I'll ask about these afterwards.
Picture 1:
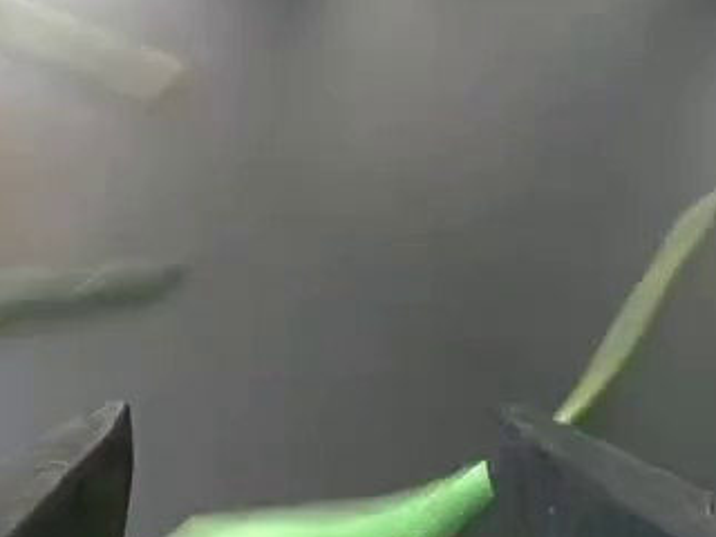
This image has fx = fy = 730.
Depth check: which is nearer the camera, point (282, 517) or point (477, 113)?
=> Point (282, 517)
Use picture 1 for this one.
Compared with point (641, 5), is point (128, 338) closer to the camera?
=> Yes
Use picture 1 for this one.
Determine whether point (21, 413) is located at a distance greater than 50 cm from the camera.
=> No
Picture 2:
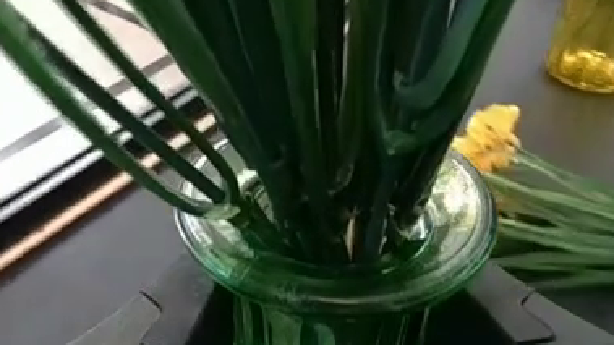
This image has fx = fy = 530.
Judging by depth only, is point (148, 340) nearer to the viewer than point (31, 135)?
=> Yes
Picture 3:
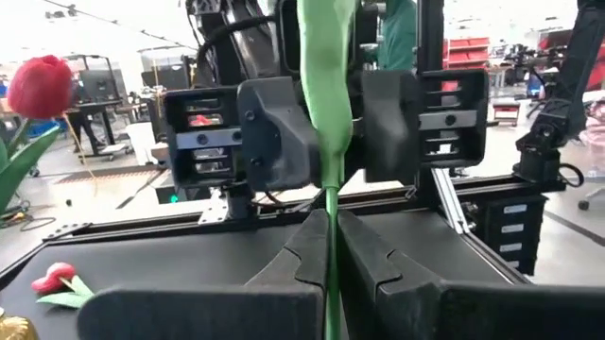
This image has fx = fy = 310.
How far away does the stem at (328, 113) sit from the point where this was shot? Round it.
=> ~11 cm
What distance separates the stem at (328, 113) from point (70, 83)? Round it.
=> ~20 cm
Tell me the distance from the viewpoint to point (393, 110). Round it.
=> ~14 cm
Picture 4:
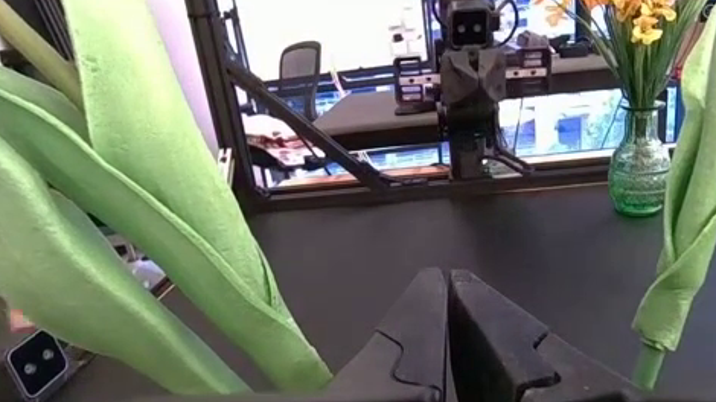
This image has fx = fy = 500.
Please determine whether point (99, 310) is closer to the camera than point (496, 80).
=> Yes
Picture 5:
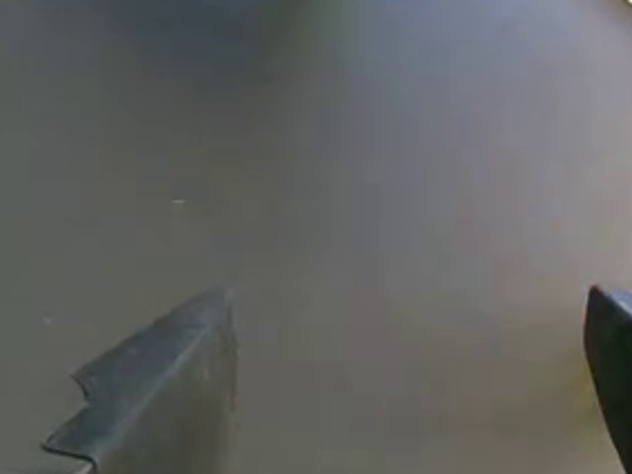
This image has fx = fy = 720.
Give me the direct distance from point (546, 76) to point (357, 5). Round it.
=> ~13 cm
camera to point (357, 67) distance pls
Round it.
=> ~42 cm
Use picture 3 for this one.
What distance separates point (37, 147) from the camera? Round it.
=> ~23 cm
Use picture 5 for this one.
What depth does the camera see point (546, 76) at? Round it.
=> ~43 cm
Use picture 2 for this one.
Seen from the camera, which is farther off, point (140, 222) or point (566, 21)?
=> Point (566, 21)
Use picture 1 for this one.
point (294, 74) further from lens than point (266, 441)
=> Yes
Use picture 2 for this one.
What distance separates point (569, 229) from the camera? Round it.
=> ~25 cm
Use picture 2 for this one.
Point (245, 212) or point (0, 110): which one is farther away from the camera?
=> Point (0, 110)
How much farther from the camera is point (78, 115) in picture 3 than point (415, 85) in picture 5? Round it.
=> 406 cm
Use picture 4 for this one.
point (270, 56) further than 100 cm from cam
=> Yes
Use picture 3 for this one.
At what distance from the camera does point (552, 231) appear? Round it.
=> ~213 cm
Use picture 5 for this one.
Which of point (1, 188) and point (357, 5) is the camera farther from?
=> Point (357, 5)
